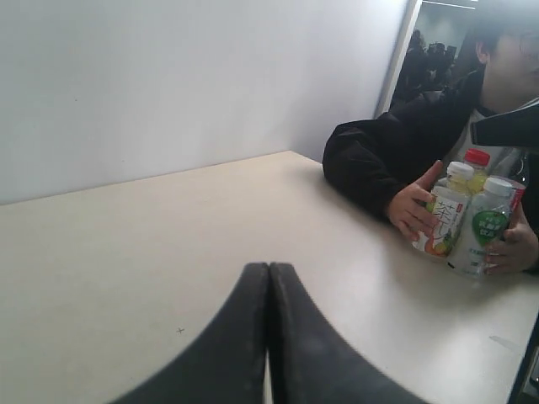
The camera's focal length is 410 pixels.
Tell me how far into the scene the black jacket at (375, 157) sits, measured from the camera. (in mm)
889 mm
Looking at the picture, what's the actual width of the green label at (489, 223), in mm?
53 mm
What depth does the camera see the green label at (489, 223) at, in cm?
64.5 cm
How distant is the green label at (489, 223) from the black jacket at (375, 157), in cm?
29.2 cm
